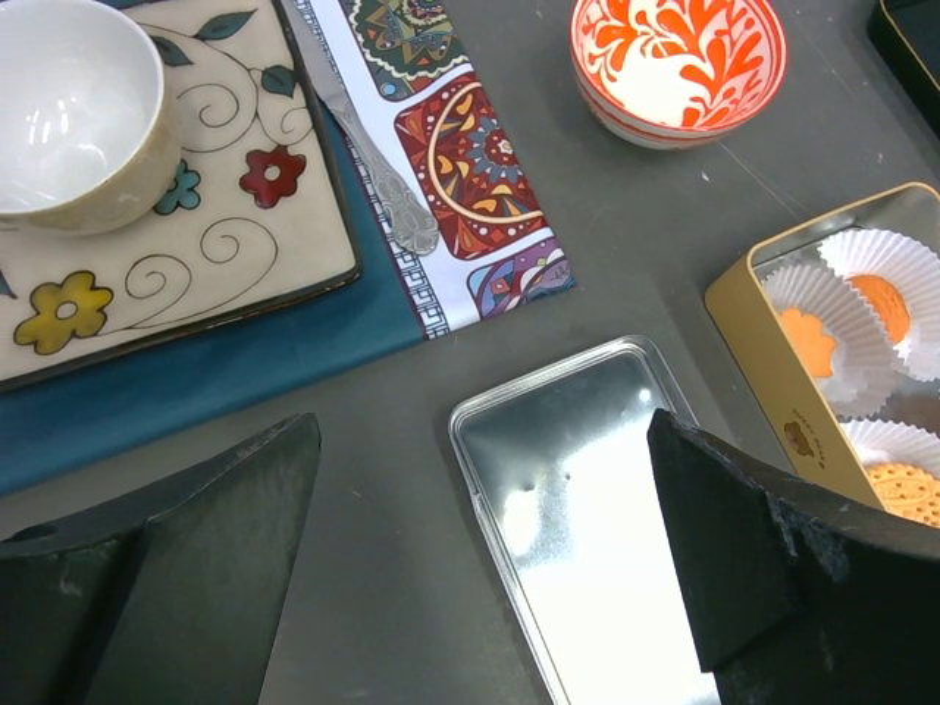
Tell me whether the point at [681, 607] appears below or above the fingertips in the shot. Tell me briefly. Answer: The point at [681, 607] appears below the fingertips in the shot.
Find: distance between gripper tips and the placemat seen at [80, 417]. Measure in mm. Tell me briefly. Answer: 244 mm.
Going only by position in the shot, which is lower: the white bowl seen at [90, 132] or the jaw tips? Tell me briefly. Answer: The jaw tips are lower in the shot.
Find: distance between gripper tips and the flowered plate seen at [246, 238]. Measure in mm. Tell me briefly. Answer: 217 mm.
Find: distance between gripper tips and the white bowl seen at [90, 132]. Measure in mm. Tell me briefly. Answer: 300 mm.
